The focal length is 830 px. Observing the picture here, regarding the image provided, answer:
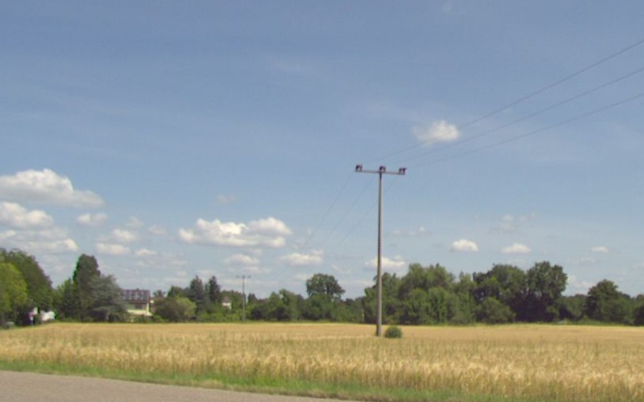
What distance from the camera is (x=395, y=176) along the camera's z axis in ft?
205

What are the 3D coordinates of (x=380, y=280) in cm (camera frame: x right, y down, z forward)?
(440, 567, 6128)

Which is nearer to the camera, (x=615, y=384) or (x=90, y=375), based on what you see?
(x=615, y=384)

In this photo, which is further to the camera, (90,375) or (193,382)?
(90,375)

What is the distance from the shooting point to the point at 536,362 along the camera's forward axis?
1557 cm

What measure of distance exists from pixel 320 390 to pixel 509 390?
3.31 m

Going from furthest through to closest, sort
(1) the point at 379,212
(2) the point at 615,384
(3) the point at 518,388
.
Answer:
(1) the point at 379,212, (3) the point at 518,388, (2) the point at 615,384

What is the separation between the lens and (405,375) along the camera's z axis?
48.0 feet

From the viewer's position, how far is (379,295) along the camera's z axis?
201ft

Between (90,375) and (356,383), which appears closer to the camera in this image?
(356,383)

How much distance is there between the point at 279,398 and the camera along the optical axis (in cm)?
1399

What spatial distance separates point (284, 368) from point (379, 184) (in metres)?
45.9

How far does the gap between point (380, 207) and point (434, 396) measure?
162ft

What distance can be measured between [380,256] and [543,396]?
48.5 metres

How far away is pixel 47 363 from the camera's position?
918 inches

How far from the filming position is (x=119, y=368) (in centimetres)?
2075

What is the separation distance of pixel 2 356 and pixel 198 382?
430 inches

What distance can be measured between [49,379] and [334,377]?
253 inches

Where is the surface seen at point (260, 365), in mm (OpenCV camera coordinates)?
(-1277, 3363, 17375)

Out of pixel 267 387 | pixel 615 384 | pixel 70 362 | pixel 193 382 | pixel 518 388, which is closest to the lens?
pixel 615 384

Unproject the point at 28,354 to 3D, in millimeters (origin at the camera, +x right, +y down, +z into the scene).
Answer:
(-8280, 4266, 24010)

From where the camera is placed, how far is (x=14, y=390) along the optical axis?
15298 millimetres

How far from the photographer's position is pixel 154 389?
1565 centimetres
